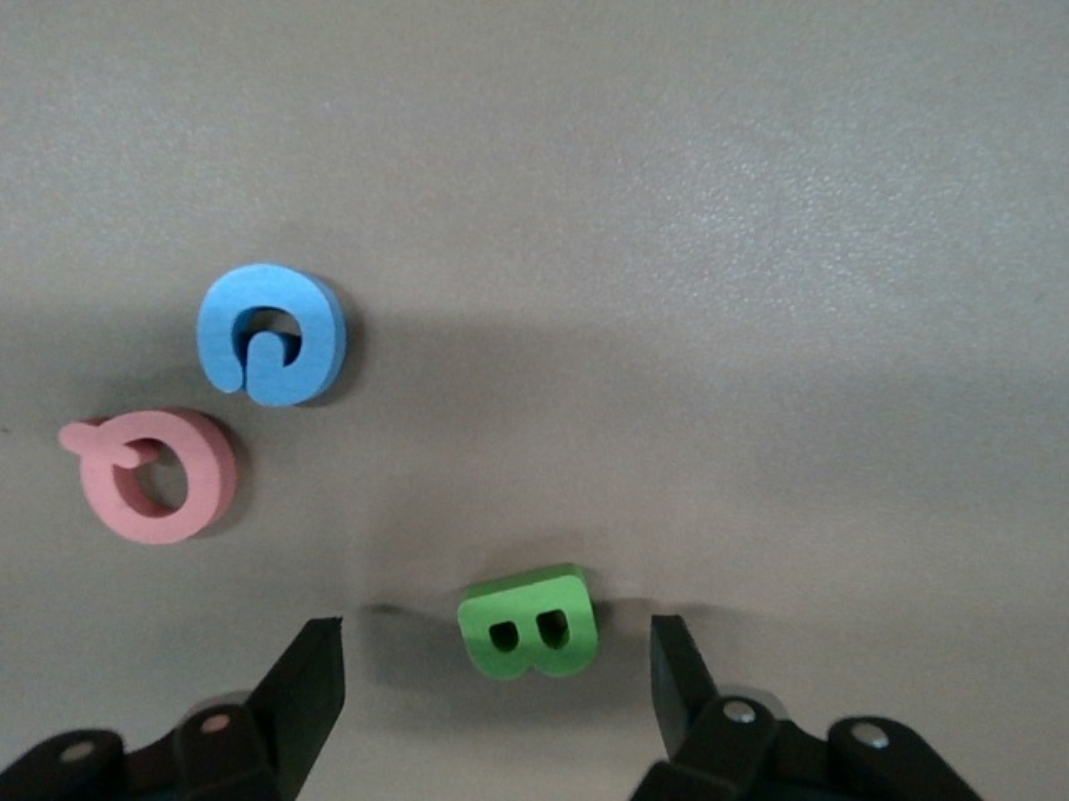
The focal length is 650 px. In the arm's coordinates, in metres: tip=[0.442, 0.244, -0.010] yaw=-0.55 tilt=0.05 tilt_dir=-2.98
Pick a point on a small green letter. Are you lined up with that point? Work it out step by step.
Small green letter: pixel (521, 621)
Where the gripper would land: (496, 638)
Offset right in the image ≈ 0.008 m
Offset up in the image ≈ 0.011 m
Image right, in the arm's axes = (cos(yaw), sin(yaw)) = (cos(-0.55), sin(-0.55)) = (0.853, -0.523)
Image up, in the arm's axes = (-sin(yaw), cos(yaw)) = (0.523, 0.853)
Move = offset right * image right + offset up * image up = 0.008 * (0.853, -0.523) + 0.011 * (0.523, 0.853) = (0.013, 0.005) m
Goal = tip + move = (0.442, 0.244) + (0.013, 0.005) = (0.455, 0.249) m
Length of the move = sqrt(0.013^2 + 0.005^2) = 0.014 m
Lined up (within 0.02 m)? 0.014 < 0.02, so yes
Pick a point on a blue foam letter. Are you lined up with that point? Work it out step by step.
Blue foam letter: pixel (279, 367)
Where the gripper would land: (496, 638)
Offset right in the image ≈ -0.044 m
Offset up in the image ≈ 0.070 m
Image right, in the arm's axes = (cos(yaw), sin(yaw)) = (cos(-0.55), sin(-0.55)) = (0.853, -0.523)
Image up, in the arm's axes = (-sin(yaw), cos(yaw)) = (0.523, 0.853)
Move = offset right * image right + offset up * image up = -0.044 * (0.853, -0.523) + 0.070 * (0.523, 0.853) = (-0.001, 0.083) m
Goal = tip + move = (0.442, 0.244) + (-0.001, 0.083) = (0.441, 0.327) m
Length of the move = sqrt((-0.001)^2 + 0.083^2) = 0.083 m
Lined up (within 0.02 m)? 0.083 >= 0.02, so no
